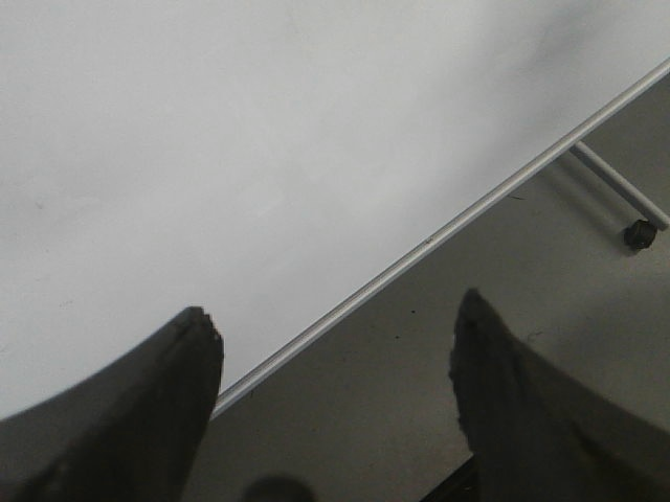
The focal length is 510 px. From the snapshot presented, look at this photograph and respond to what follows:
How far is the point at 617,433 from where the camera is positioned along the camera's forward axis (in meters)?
0.070

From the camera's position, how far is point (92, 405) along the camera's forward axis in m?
0.076

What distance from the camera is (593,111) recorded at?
53.0 cm

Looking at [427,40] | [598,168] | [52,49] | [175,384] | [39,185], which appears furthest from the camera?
[598,168]

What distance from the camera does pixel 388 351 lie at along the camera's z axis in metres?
1.151

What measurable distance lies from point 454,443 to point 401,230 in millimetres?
763

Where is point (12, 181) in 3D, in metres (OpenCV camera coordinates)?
(-0.182, -0.026, 0.292)

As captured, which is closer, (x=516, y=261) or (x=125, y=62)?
(x=125, y=62)

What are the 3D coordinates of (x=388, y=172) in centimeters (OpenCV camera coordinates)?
(4.4, -4.7, 42.8)

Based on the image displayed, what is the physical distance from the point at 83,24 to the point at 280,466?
3.245ft

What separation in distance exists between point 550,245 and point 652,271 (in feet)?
0.756

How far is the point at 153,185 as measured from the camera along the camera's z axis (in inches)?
13.10

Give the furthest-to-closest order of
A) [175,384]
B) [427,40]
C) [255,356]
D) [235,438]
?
1. [235,438]
2. [255,356]
3. [427,40]
4. [175,384]

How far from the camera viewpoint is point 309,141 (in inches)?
14.85

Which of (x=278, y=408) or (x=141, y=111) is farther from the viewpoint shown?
(x=278, y=408)

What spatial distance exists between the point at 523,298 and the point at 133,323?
1.003 meters

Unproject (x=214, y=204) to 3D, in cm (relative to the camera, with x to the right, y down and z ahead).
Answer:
(-8.5, -1.6, 36.0)

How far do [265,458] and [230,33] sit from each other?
96.6 centimetres

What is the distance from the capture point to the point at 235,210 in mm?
370

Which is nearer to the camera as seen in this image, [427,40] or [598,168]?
[427,40]

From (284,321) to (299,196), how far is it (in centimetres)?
11.7

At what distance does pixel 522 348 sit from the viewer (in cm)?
9.4

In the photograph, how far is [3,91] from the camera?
0.893 ft
